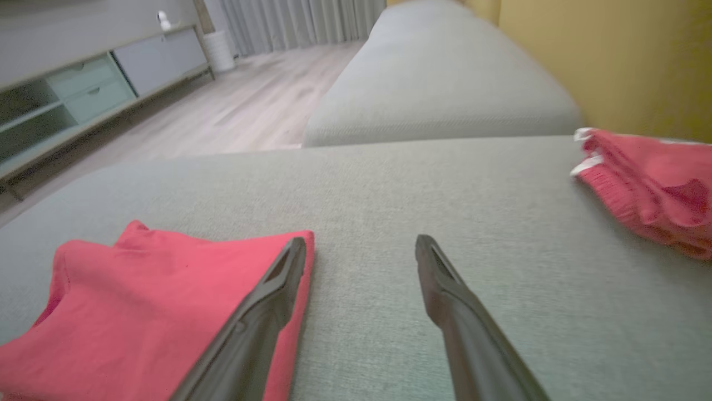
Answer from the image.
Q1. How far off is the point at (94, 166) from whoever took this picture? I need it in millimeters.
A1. 1534 millimeters

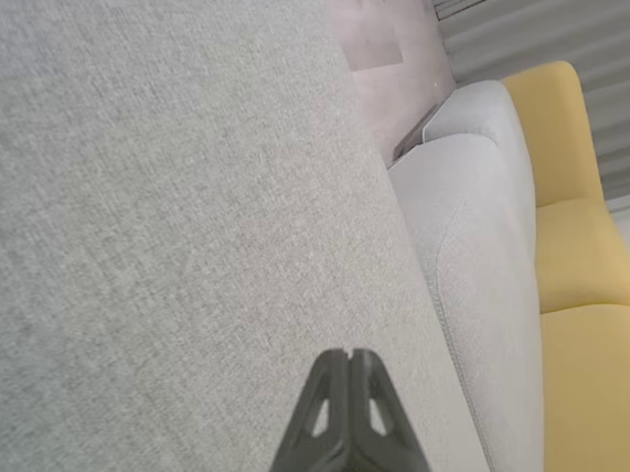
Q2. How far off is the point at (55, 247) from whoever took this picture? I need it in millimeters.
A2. 135 millimeters

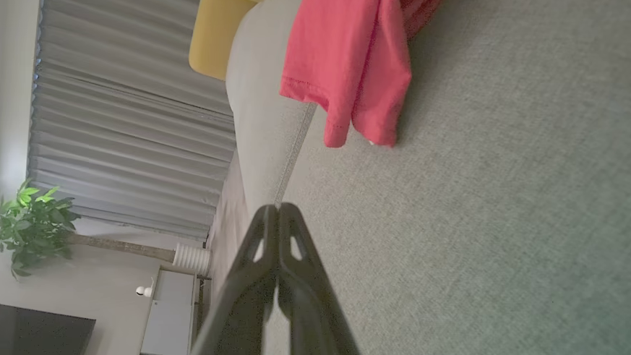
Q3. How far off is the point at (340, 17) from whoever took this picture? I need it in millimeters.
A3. 225 millimeters

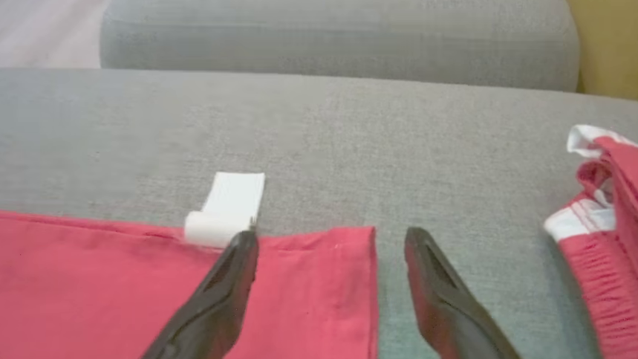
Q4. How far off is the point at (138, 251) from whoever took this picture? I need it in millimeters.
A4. 151 millimeters

